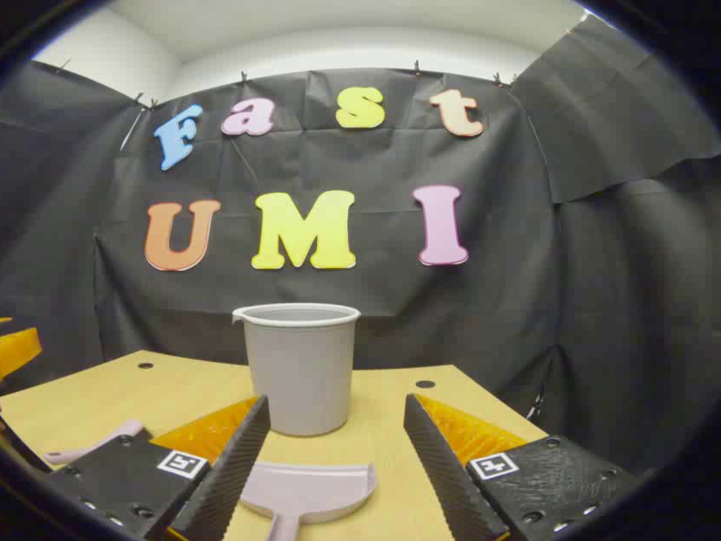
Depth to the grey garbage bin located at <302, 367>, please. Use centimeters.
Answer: 33.4 cm
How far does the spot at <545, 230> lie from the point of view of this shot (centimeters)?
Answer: 71.0 cm
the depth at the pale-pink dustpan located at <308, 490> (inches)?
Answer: 8.6 in
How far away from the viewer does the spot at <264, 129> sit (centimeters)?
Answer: 79.9 cm
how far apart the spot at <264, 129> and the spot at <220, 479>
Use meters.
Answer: 0.997 m
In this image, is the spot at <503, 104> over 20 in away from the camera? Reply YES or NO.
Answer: YES
